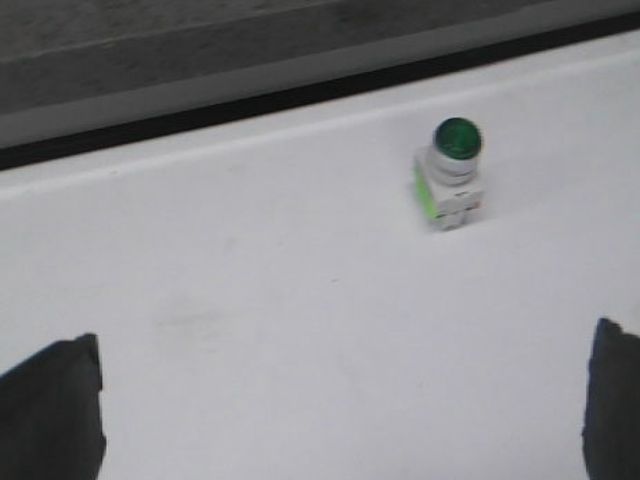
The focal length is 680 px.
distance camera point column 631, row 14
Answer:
49.3 centimetres.
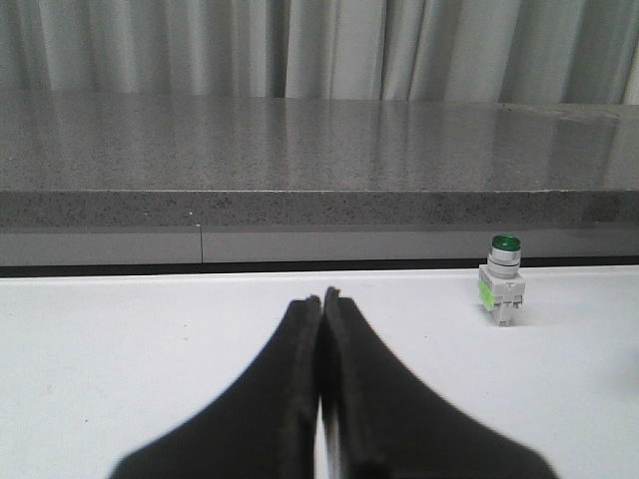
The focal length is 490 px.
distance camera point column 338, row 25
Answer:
106.7 centimetres.
